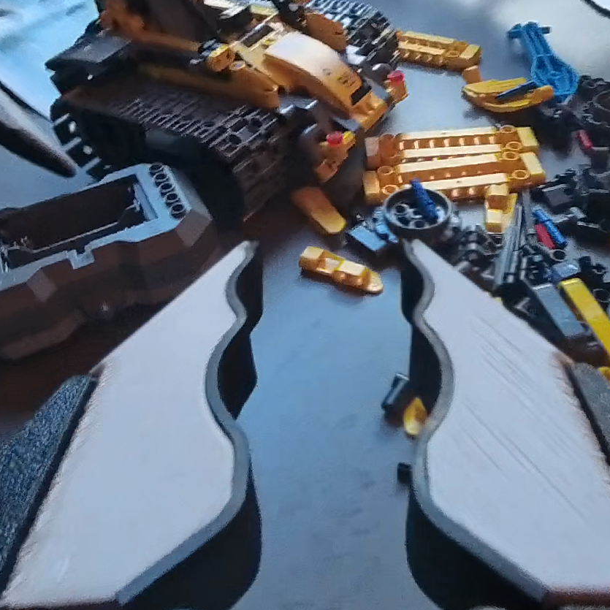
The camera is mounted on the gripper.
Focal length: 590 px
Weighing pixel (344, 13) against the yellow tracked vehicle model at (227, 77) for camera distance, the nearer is the yellow tracked vehicle model at (227, 77).
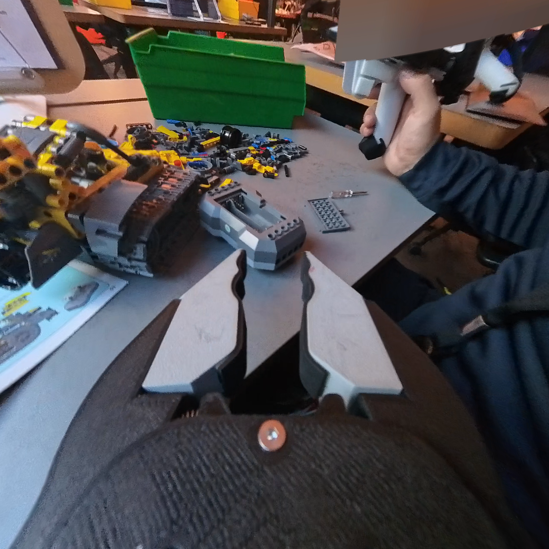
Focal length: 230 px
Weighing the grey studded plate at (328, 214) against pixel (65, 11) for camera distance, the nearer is the grey studded plate at (328, 214).
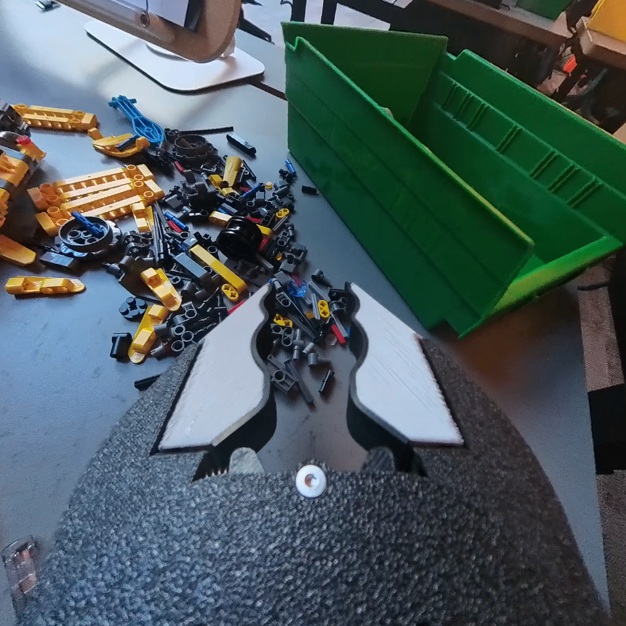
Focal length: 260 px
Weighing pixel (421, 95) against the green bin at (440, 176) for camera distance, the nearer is the green bin at (440, 176).
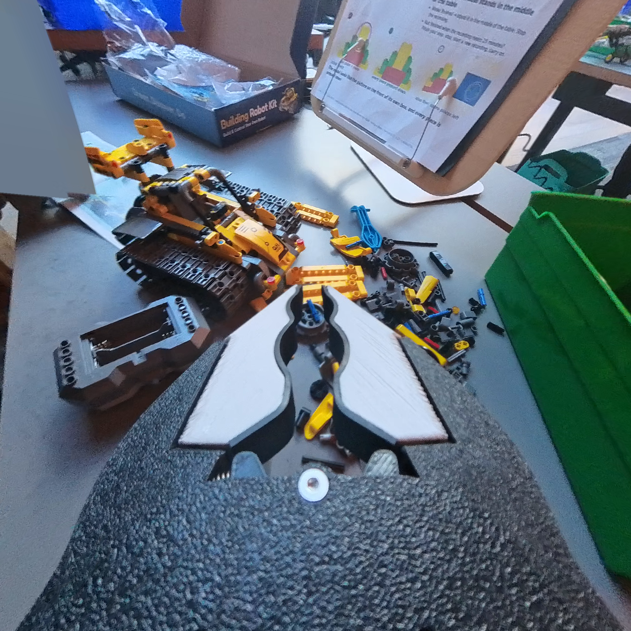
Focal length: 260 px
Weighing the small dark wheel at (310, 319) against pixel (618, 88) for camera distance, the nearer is the small dark wheel at (310, 319).
